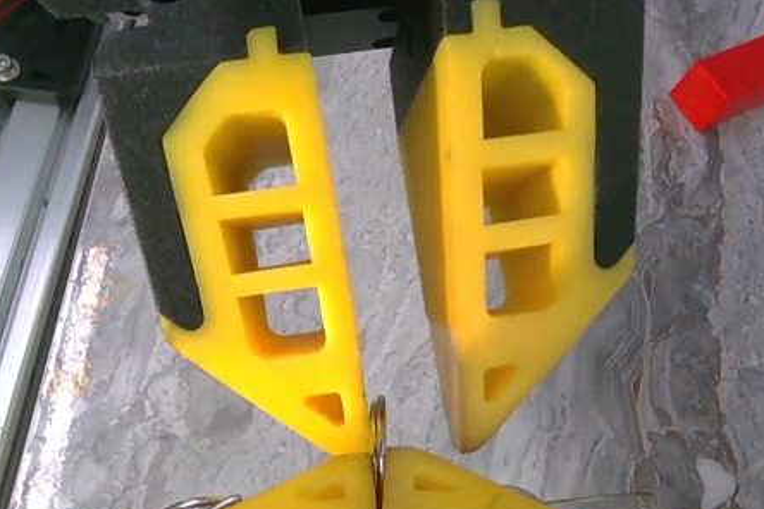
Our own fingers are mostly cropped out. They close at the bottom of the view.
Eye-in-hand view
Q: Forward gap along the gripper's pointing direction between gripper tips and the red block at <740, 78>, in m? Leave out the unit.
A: 0.292
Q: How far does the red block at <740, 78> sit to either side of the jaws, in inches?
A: right: 7.9
